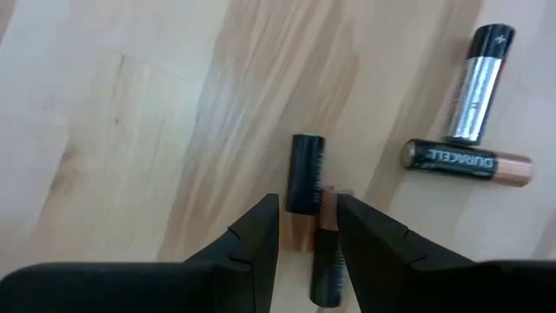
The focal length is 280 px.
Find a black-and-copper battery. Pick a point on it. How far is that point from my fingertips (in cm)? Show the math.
Where the fingertips would meet: at (306, 209), depth ≈ 11.0 cm
Black-and-copper battery: at (502, 168), depth ≈ 11.6 cm
Ahead = object depth − fingertip depth = 11.6 − 11.0 = 0.6 cm
Right of the fingertips ≈ 8.2 cm
Down from the fingertips ≈ -1.6 cm
Straight-line distance = √(ahead² + right² + down²) = √(0.6² + 8.2² + (-1.6)²) = 8.4 cm
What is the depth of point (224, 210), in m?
0.130
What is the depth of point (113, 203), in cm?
13.0
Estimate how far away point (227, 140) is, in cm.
12.8
